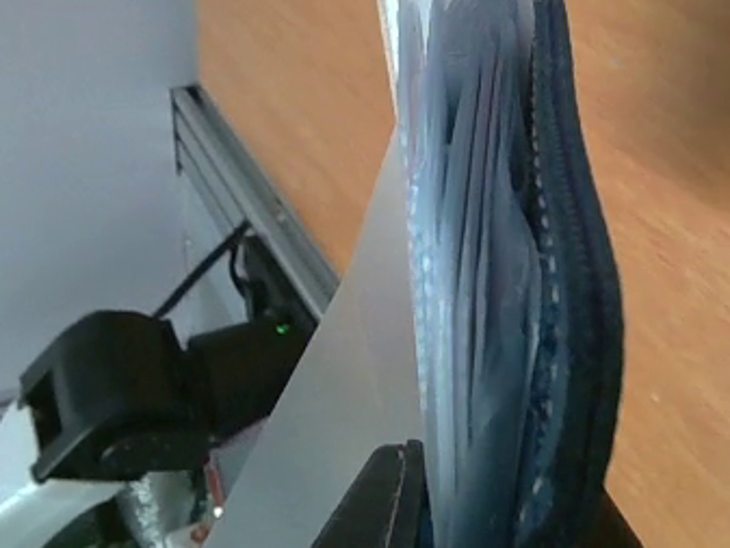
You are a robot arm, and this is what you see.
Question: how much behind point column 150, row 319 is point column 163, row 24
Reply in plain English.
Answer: That's about 21.0 centimetres.

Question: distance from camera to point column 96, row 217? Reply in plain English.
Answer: Estimated at 79.4 centimetres.

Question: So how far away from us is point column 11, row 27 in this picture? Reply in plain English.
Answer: Its depth is about 66.7 centimetres.

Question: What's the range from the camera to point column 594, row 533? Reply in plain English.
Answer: Roughly 7.0 centimetres.

